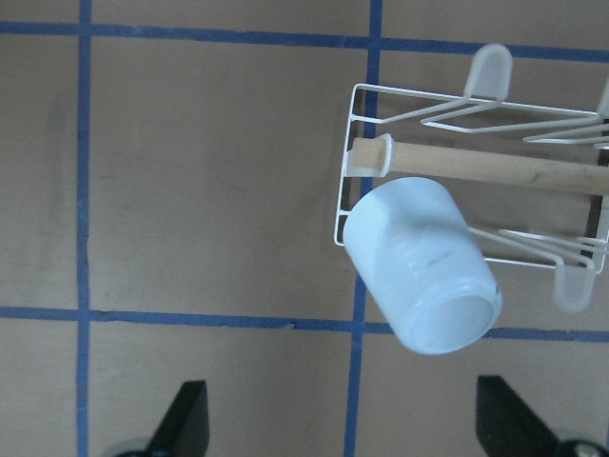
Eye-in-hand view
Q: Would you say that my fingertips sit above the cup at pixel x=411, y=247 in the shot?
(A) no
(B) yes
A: (A)
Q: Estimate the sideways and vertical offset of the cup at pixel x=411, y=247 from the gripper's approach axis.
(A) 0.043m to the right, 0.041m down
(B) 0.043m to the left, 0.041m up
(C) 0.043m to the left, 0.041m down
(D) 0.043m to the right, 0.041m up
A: (D)
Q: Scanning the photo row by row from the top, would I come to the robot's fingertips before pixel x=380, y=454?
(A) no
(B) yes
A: (B)
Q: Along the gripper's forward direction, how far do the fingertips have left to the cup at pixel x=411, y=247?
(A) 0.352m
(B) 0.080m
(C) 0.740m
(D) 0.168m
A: (B)
